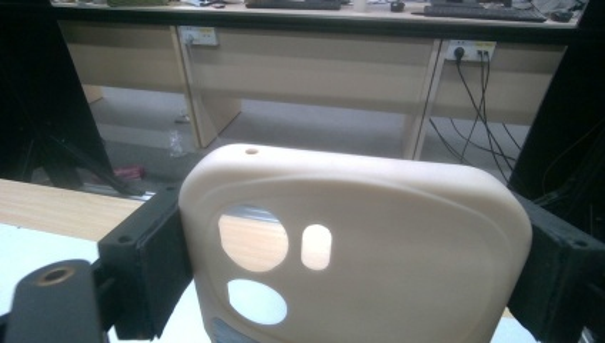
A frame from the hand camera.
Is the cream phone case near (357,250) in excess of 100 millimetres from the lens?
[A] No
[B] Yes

[A]

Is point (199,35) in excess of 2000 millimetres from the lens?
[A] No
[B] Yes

[A]

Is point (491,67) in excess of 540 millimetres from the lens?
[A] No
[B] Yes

[B]

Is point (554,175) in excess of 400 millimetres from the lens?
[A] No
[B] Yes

[B]

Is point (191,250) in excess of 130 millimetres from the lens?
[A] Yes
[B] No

[B]

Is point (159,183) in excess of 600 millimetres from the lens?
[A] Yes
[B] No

[A]

